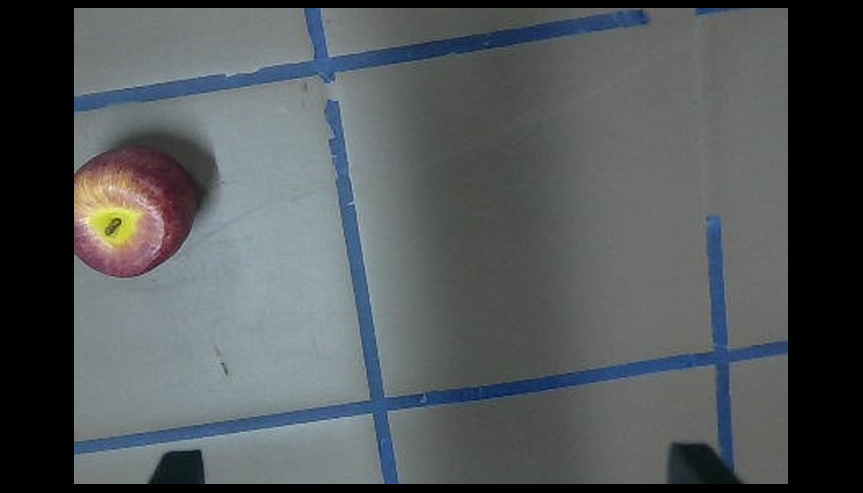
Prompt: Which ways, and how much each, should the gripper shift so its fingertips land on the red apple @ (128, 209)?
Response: 15.5 centimeters to the left, 1.5 centimeters up, 27.9 centimeters forward

